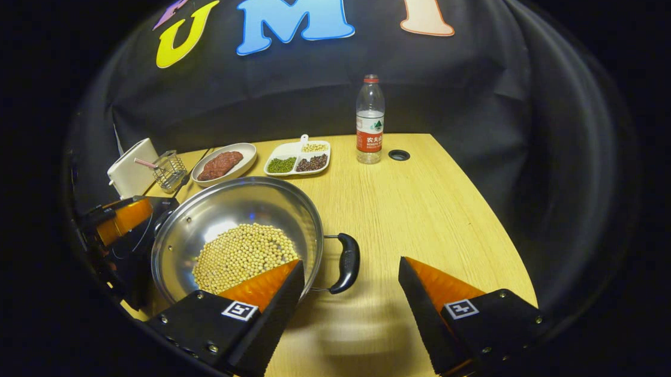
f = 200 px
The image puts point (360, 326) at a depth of 6.9 inches.
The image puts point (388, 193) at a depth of 14.5 inches.
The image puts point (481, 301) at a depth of 2.3 inches.
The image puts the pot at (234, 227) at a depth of 11.9 inches.
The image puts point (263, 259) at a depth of 9.9 inches.
